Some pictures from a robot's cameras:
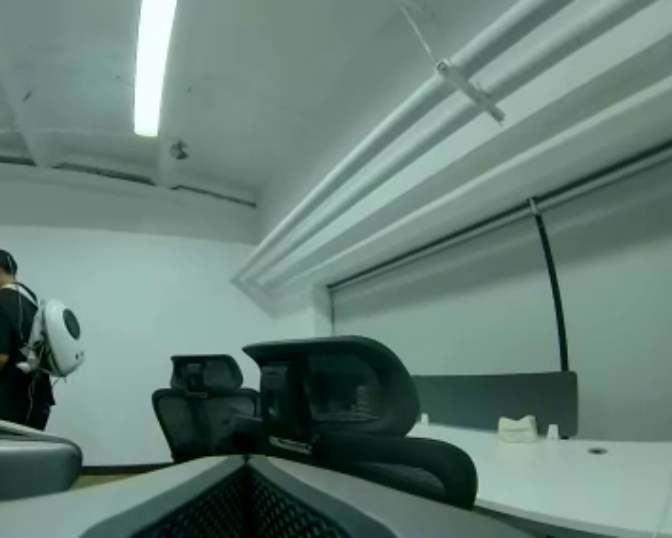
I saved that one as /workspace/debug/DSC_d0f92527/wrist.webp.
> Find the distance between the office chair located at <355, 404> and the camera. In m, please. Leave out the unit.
0.42
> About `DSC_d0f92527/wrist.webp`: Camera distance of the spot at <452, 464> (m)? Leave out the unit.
0.31
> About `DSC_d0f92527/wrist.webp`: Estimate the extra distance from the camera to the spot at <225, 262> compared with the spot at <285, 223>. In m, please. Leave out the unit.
1.06
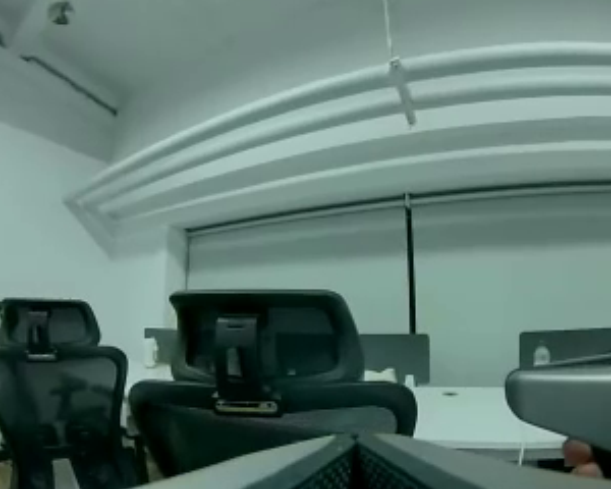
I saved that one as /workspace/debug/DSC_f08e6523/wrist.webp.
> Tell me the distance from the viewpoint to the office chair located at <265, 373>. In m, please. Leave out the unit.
0.40
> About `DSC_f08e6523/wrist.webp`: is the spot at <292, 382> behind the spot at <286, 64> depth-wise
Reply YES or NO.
NO
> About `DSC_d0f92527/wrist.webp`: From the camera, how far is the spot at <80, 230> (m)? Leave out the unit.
2.13
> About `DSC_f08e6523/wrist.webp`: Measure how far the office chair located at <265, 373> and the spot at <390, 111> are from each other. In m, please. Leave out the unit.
1.23
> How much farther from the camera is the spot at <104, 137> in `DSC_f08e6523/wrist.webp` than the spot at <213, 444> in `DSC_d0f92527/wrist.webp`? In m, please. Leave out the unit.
1.72
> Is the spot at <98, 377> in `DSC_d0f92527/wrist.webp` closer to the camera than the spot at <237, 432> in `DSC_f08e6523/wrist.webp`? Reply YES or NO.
NO
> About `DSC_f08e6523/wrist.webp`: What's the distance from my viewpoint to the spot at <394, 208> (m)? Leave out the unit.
1.71
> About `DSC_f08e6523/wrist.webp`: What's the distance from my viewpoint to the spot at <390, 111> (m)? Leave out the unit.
1.28
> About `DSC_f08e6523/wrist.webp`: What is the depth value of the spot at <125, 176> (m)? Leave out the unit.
2.01
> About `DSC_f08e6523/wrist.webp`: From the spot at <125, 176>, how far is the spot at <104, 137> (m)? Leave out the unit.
1.07
